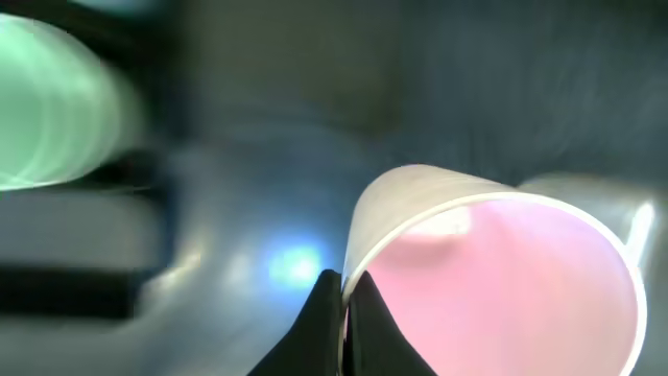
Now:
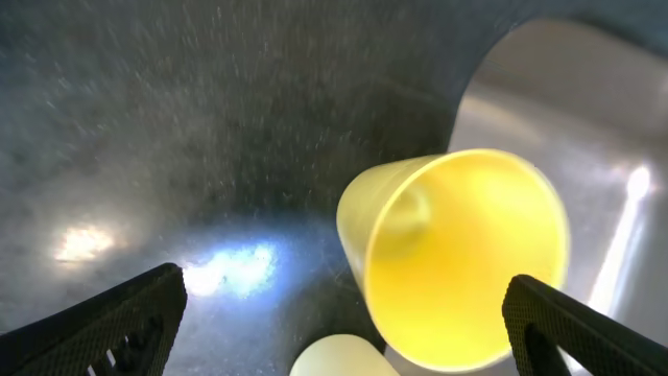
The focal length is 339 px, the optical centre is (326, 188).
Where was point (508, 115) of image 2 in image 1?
hidden
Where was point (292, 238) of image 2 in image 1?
hidden
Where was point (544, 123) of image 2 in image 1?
hidden
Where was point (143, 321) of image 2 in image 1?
on the gripper
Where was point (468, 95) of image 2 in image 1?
hidden
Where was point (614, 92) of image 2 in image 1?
hidden
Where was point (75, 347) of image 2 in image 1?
on the gripper
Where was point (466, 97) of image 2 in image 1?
hidden
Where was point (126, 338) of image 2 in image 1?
on the gripper
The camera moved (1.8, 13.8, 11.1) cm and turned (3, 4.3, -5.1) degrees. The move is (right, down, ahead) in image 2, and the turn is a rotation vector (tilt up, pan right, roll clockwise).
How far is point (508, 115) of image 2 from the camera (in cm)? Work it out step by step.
In image 1: hidden, so can't triangulate
Depth ≈ 21.1 cm
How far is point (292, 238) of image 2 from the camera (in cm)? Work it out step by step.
In image 1: hidden, so can't triangulate
Depth ≈ 18.5 cm
